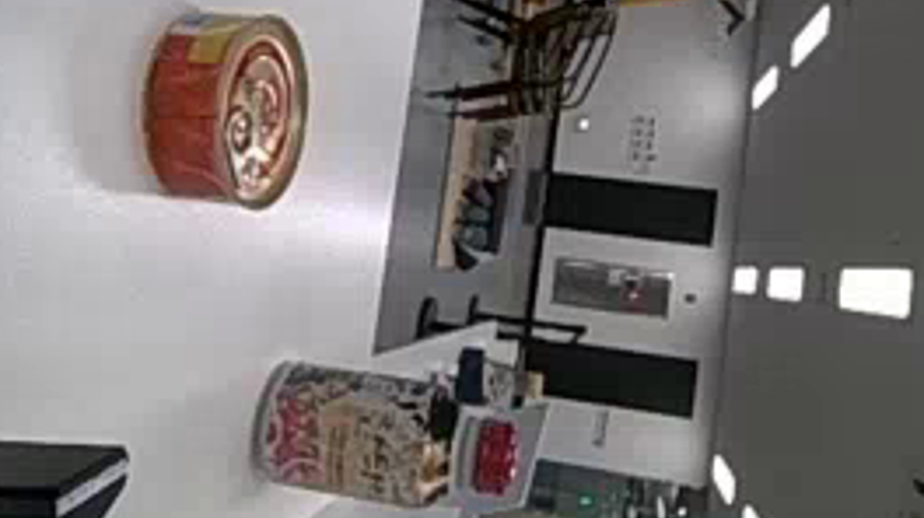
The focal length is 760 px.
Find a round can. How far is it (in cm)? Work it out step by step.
Location: (229, 78)
Edge pixels: (219, 198), (233, 17)
Size in pixels = sqrt((233 - 219)^2 + (198 - 17)^2) = 182 px
True size ≈ 6.7 cm
Depth = focal length * true size / size in pixels = 760 * 6.7 / 182 = 28.0 cm
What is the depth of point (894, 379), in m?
4.469
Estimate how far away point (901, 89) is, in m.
5.060
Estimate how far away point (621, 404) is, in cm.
1039.3
